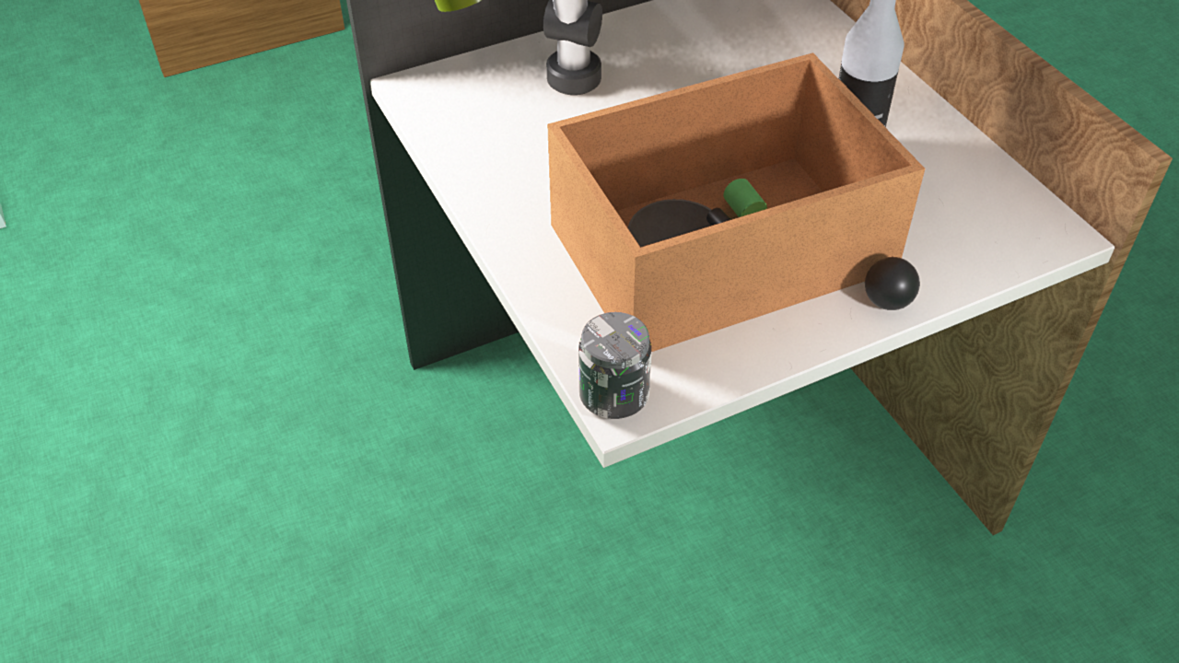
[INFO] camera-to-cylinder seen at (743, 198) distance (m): 1.58
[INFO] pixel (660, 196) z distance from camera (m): 1.63
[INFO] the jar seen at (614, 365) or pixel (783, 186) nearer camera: jar seen at (614, 365)
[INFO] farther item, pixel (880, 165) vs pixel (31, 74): pixel (31, 74)
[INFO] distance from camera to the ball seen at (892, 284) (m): 1.44
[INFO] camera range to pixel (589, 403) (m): 1.37
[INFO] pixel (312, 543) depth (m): 2.06
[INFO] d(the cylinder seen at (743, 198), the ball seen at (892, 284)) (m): 0.24
